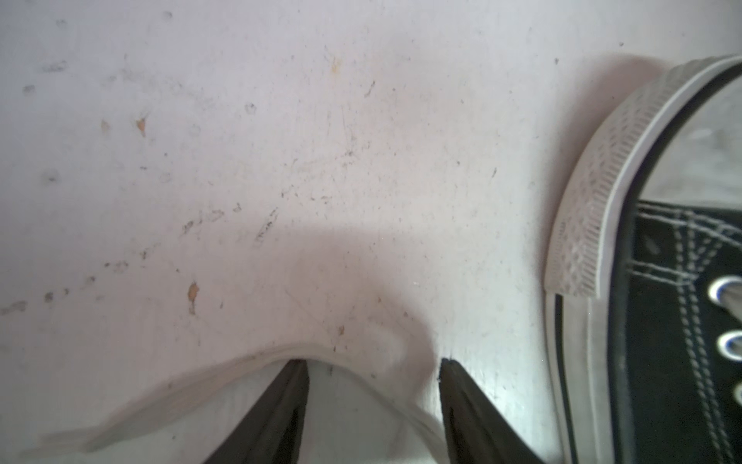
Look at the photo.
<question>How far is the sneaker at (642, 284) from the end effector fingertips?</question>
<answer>9.5 centimeters</answer>
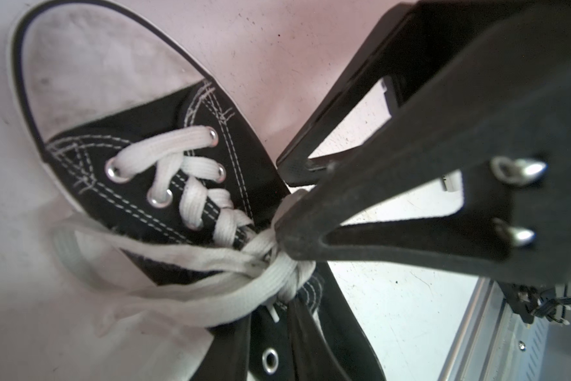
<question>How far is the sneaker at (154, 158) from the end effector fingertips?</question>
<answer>7.4 centimeters</answer>
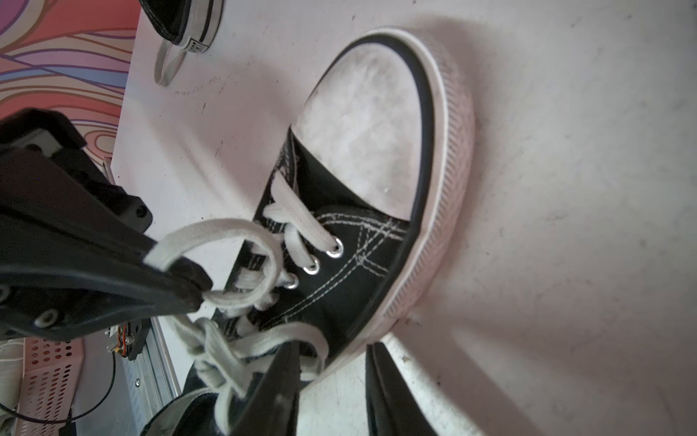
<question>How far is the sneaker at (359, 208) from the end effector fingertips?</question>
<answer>5.5 centimeters</answer>
